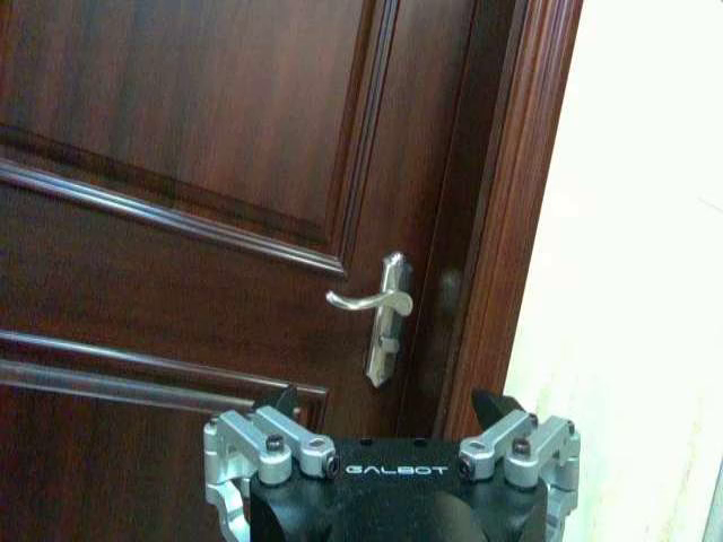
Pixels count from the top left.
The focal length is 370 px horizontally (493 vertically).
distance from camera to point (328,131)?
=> 509mm
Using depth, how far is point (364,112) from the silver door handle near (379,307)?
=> 211mm
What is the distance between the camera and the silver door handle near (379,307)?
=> 537mm
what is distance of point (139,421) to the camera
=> 483mm
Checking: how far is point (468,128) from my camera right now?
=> 519mm
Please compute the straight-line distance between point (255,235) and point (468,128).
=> 318mm
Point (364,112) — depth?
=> 519mm
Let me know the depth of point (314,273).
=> 524mm
